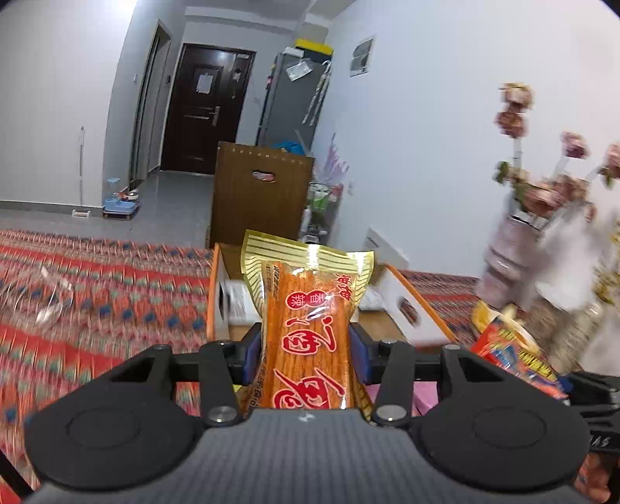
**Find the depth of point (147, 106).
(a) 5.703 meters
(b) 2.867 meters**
b

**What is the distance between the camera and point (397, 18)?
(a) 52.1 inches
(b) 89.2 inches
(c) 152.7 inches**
a

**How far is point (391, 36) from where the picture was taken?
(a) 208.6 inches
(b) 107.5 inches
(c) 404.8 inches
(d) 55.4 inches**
d

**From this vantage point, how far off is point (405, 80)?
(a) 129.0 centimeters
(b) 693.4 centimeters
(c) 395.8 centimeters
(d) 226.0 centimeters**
a

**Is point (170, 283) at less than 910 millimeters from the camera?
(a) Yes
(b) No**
a

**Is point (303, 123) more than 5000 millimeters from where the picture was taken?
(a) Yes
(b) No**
b

